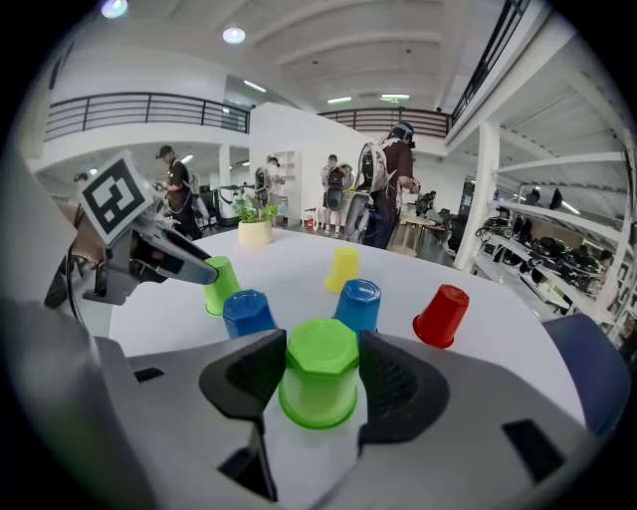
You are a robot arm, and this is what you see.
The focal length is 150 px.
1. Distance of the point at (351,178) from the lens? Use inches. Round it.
117 in
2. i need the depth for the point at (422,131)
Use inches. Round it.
118 in
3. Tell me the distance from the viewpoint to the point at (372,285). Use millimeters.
182 mm
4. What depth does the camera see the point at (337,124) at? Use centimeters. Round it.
271 cm
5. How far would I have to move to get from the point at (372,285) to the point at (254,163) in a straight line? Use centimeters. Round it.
507 cm
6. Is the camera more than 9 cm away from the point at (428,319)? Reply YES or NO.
YES
